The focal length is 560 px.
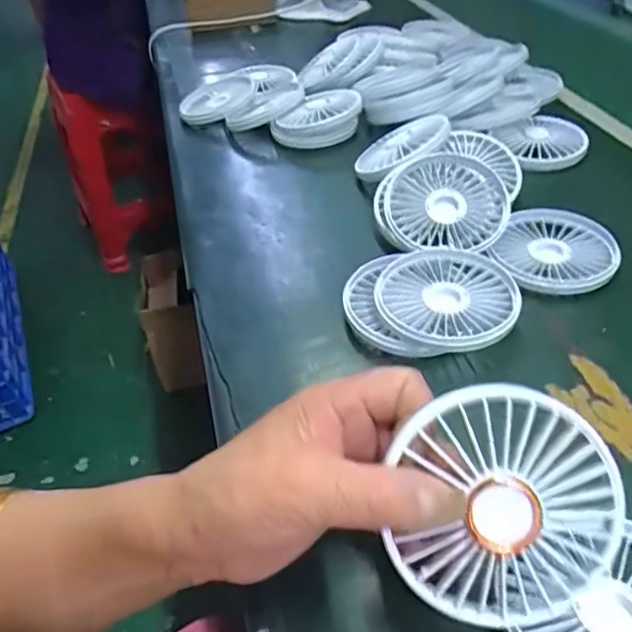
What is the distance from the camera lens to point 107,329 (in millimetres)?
1399

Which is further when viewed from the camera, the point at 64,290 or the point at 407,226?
the point at 64,290

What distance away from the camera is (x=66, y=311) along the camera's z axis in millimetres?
1505

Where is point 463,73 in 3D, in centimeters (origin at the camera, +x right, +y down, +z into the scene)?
(15.5, -25.6, 58.8)

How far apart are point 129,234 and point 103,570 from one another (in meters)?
1.475

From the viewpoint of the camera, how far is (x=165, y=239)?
58.17 inches

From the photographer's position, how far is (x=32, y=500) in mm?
281

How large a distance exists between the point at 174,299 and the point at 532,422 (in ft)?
3.601

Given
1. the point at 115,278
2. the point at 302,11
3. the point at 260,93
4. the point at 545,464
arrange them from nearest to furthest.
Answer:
the point at 545,464, the point at 260,93, the point at 302,11, the point at 115,278

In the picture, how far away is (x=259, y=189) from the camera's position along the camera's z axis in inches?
20.44

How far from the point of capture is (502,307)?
356mm

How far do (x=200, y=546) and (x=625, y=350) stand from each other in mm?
281

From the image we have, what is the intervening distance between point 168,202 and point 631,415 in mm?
1265

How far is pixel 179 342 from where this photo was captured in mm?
1131

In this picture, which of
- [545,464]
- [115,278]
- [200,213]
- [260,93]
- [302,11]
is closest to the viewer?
[545,464]

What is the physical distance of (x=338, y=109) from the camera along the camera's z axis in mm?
554

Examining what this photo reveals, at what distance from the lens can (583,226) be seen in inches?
16.51

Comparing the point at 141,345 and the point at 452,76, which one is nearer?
the point at 452,76

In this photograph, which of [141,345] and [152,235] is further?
[152,235]

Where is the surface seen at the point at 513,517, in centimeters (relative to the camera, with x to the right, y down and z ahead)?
(7.2, 7.3, 20.3)

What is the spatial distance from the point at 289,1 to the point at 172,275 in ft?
1.950

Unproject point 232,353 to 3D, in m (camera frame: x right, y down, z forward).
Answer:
(-0.055, 0.025, 0.364)

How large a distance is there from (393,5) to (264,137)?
0.472m
